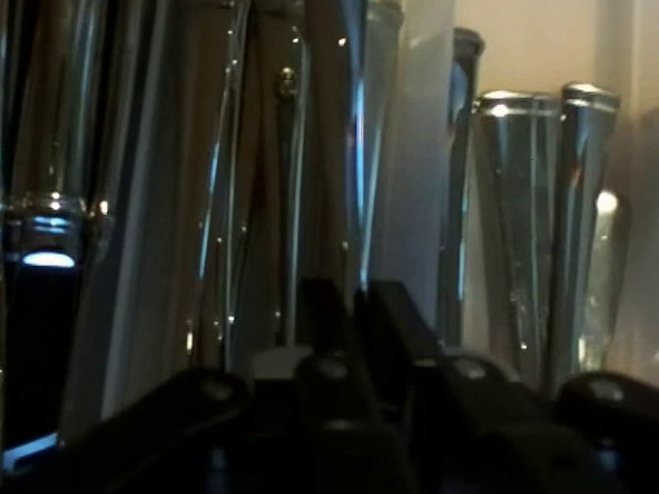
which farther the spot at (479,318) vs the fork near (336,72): spot at (479,318)
